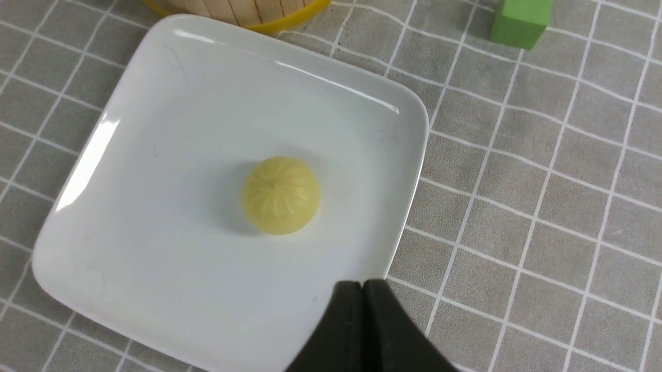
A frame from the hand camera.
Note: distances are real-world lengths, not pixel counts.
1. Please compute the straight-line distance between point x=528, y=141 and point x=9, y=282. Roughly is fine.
About 41 centimetres apart.
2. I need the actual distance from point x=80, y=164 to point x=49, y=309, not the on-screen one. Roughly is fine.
11 centimetres or so.
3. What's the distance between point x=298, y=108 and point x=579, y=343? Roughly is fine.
27 centimetres
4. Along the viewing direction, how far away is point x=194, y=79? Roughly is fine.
About 38 centimetres.
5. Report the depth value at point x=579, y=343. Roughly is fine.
33 centimetres or so.
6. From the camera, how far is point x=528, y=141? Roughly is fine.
Roughly 37 centimetres from the viewpoint.
